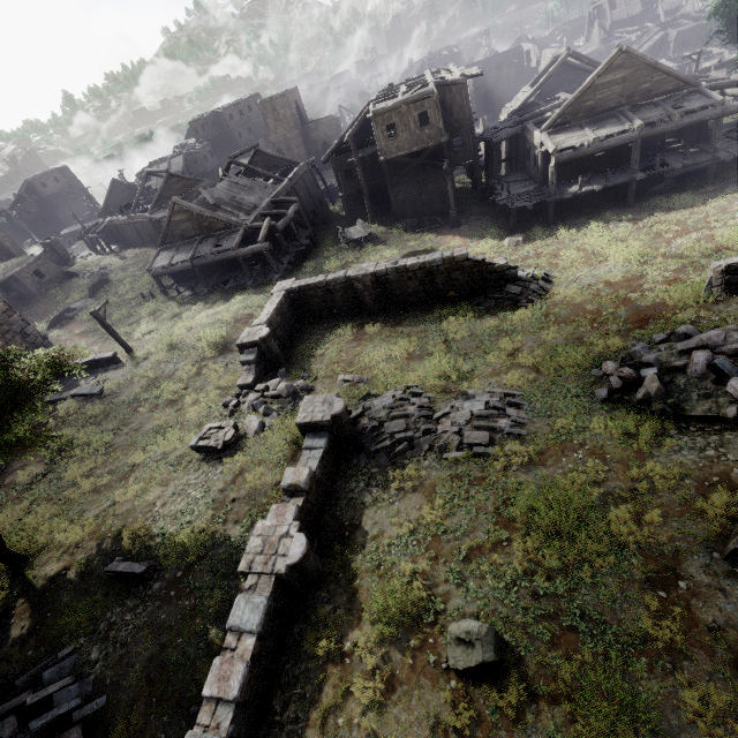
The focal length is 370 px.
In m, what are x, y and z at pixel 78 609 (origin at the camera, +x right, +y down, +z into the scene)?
(-7.97, 6.61, 10.14)

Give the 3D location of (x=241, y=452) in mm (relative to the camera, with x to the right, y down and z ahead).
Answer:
(-4824, 3165, 13969)

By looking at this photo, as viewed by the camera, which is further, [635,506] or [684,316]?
[684,316]

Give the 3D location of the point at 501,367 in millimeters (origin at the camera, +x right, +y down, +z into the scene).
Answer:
(5127, -67, 14328)

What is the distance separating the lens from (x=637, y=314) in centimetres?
1391

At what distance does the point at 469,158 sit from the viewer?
29578 millimetres

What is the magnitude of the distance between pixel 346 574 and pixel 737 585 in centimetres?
773

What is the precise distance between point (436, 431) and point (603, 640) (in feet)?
22.1

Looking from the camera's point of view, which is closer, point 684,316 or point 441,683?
point 441,683

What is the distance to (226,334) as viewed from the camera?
22.3 metres

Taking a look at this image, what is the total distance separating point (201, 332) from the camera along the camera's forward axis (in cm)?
2261

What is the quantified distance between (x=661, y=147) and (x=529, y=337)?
19126 millimetres

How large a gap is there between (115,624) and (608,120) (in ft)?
109

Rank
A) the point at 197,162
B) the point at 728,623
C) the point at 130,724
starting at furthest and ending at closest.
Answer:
the point at 197,162 > the point at 130,724 > the point at 728,623

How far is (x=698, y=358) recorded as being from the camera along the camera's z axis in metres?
9.82

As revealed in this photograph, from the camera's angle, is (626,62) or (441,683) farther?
(626,62)

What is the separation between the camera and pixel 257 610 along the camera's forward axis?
26.3ft

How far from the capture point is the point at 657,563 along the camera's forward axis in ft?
23.2

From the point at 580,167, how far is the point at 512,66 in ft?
133

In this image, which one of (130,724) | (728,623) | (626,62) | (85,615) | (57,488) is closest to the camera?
(728,623)

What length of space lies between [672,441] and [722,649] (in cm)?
442

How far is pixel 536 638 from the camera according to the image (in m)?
6.93

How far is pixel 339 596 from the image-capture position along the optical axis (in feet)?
29.9
